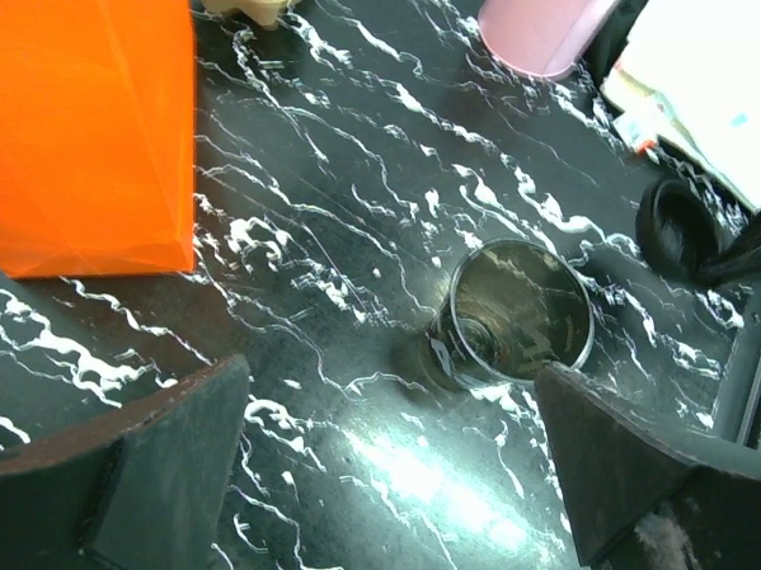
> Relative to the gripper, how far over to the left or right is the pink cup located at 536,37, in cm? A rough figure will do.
Approximately 12 cm right.
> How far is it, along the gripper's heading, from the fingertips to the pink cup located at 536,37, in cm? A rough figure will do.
39 cm more.
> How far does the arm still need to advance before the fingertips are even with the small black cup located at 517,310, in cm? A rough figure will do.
It's 14 cm.
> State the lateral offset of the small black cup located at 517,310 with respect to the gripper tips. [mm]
Estimate: 80 mm right.
